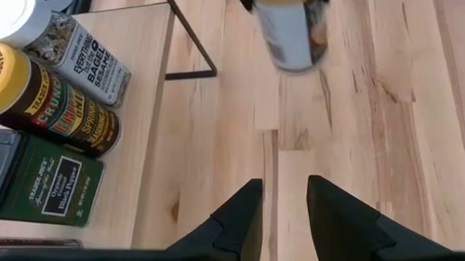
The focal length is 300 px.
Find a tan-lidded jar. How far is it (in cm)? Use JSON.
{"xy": [13, 93], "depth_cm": 18.3}
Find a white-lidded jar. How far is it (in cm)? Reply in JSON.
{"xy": [19, 22], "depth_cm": 19.5}
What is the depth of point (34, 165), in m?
0.204
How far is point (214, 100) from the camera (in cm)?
44.2
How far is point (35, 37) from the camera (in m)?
0.203
